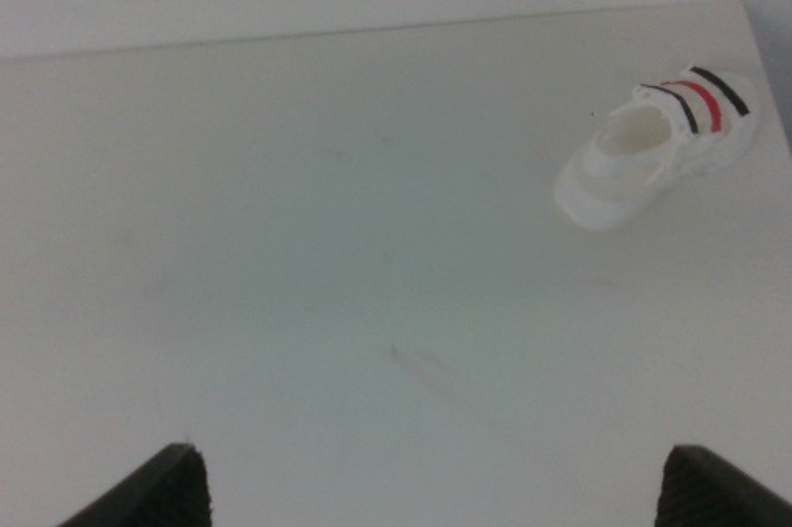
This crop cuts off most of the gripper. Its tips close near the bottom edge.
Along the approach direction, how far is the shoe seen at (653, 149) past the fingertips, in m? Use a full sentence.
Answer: In the pointing direction, the distance still to close between the jaws and the shoe seen at (653, 149) is 0.305 m.
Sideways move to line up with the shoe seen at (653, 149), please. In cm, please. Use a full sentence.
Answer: Measured left/right from the fingertips, the shoe seen at (653, 149) sits 13.3 cm to the right.
